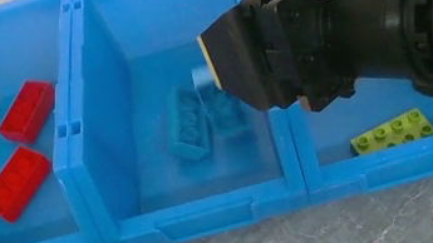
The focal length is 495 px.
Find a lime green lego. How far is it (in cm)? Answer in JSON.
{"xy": [393, 131], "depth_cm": 40.4}
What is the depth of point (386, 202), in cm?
38.5
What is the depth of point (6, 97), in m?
0.541
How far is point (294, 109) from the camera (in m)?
0.326
